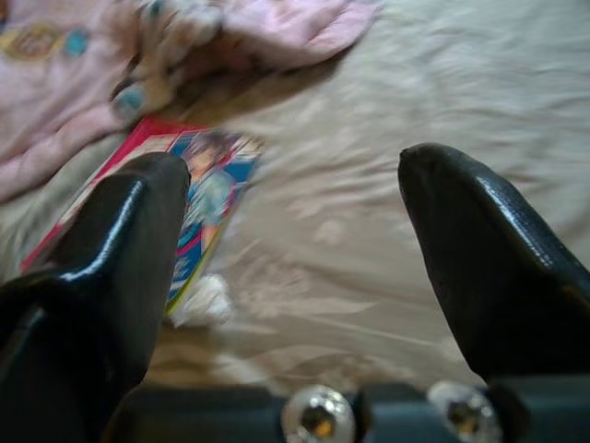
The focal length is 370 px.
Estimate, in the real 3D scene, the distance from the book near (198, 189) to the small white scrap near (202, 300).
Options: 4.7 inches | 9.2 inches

4.7 inches

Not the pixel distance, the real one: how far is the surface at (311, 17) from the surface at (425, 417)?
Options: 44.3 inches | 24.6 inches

24.6 inches

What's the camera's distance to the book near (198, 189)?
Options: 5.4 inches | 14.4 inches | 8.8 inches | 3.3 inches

14.4 inches

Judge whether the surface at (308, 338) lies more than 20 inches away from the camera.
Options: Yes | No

No

